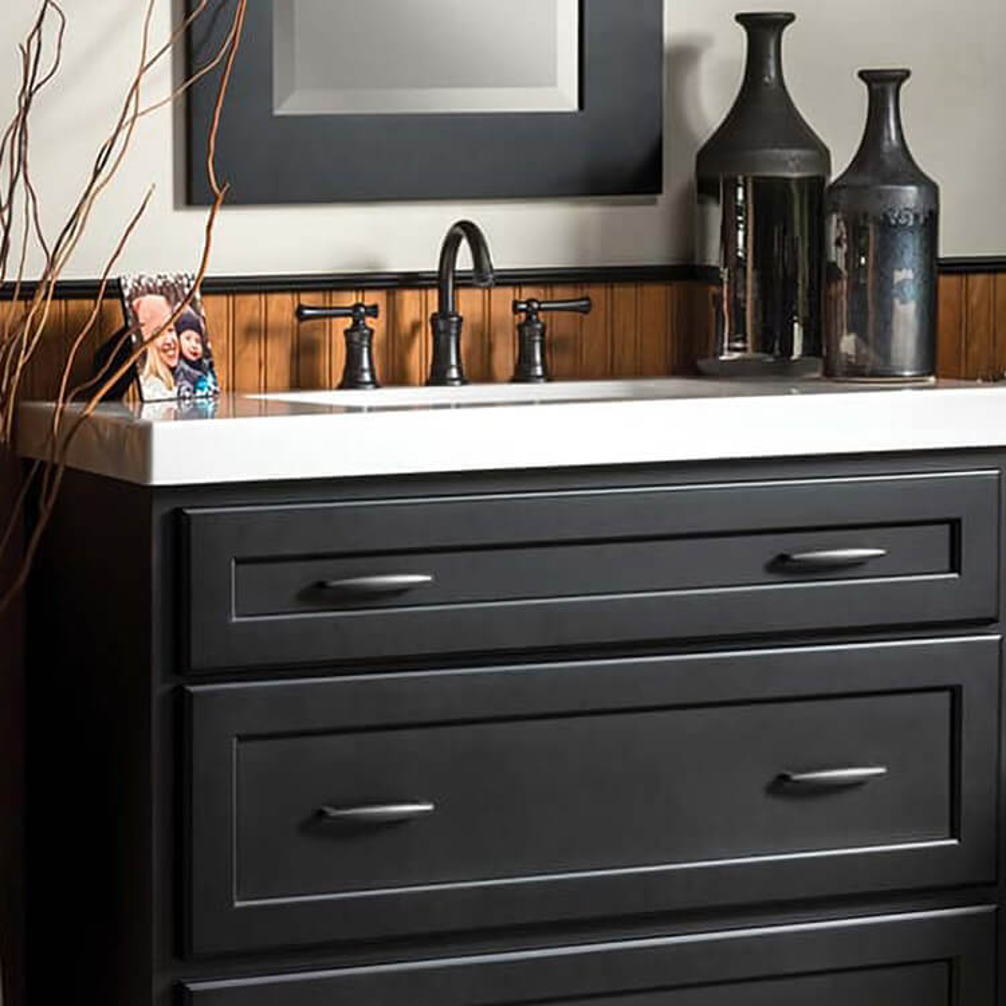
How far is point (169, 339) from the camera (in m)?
3.94
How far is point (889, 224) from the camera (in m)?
4.13
